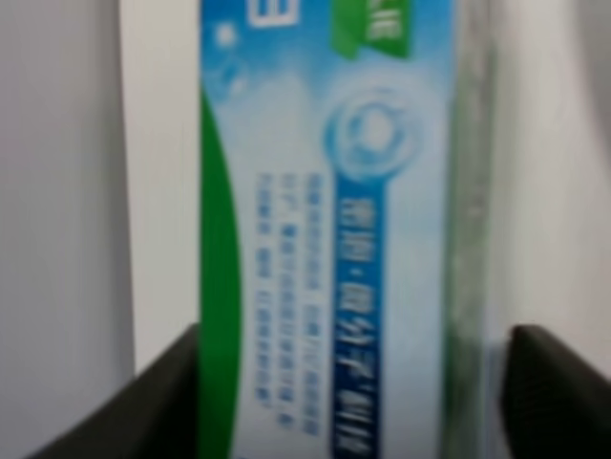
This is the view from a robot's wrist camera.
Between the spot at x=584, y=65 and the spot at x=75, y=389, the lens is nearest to the spot at x=584, y=65.
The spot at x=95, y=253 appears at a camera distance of 17.4 centimeters.
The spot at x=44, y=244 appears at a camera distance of 17.9 centimeters.
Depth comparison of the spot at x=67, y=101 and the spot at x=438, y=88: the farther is the spot at x=67, y=101.
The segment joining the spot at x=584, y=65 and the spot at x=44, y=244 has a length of 15.3 centimeters.
